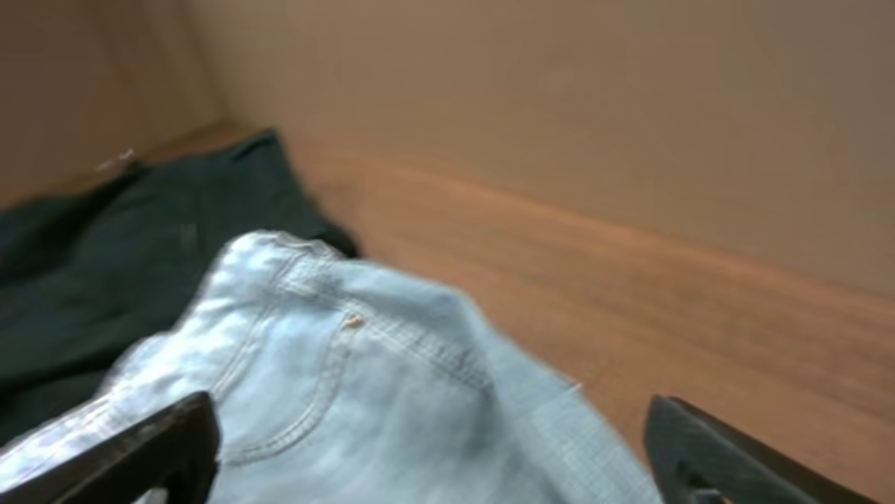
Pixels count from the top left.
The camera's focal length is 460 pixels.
Report the distance the black garment @ (x=109, y=249) lies ahead of the fingertips along the gripper's heading. Use inches. Roughly is fine. Format: JSON
Answer: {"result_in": 9}
Is the black garment @ (x=109, y=249) positioned to the left or right of the gripper in this frame? Format: JSON
Answer: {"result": "left"}
